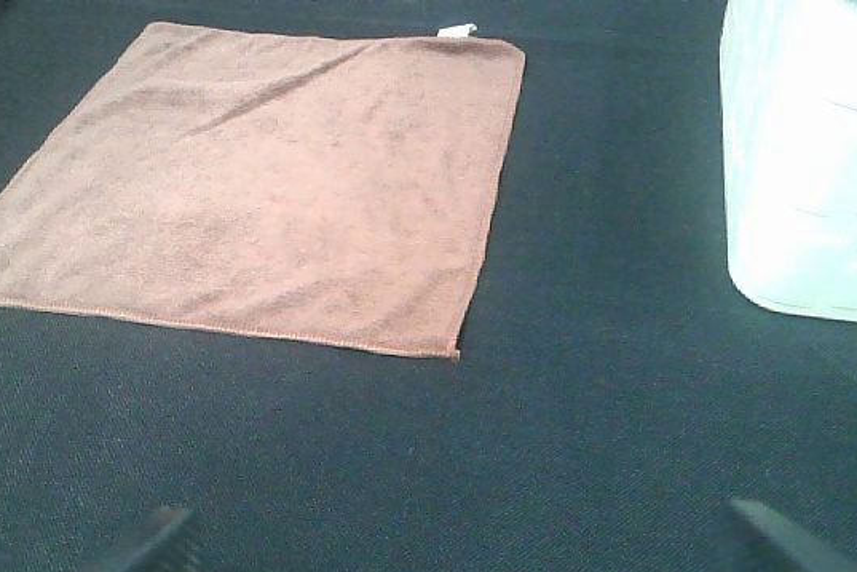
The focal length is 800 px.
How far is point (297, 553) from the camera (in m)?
0.38
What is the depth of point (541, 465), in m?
0.41
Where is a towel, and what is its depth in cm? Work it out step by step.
Pixel: (248, 184)
Endpoints: (41, 148), (494, 203)
Apparent size = √((494 - 41)² + (203 - 148)²) = 456 px
Physical size ≈ 32.5 cm
Depth = focal length × physical size / apparent size = 800 × 32.5 / 456 = 57.0 cm
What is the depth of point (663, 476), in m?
0.40
